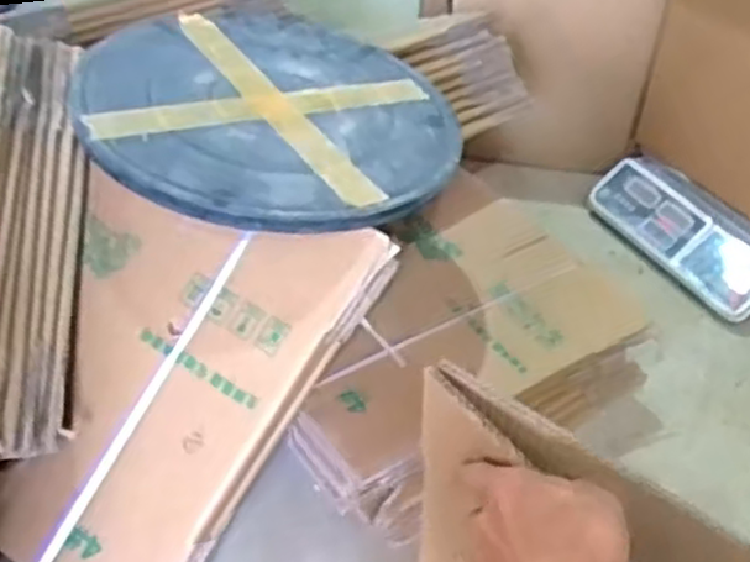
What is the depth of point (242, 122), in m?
0.897
